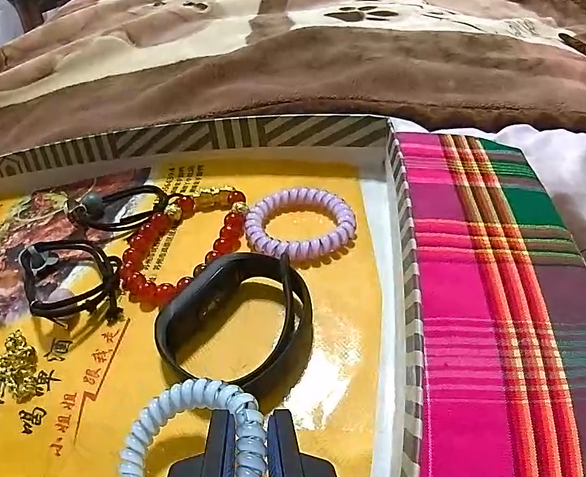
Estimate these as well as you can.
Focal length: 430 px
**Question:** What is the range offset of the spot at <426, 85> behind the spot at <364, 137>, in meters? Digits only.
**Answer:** 0.250

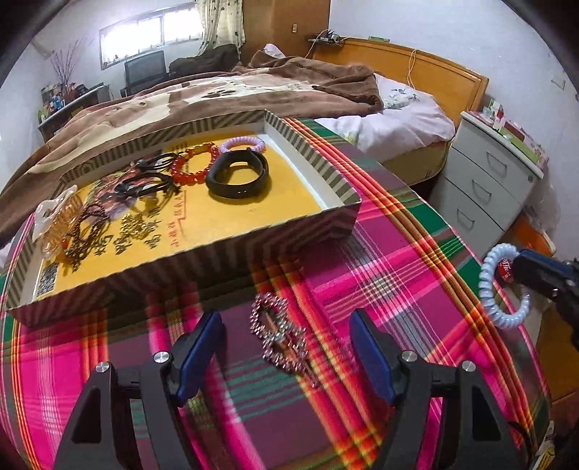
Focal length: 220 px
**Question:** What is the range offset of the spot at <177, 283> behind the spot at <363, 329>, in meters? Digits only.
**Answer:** 0.034

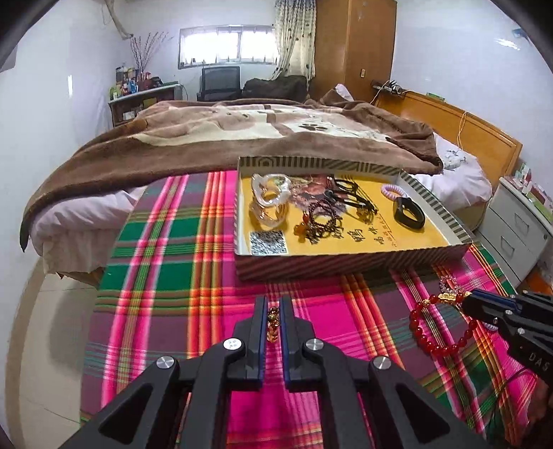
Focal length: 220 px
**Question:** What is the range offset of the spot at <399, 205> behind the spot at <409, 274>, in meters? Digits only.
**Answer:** 0.081

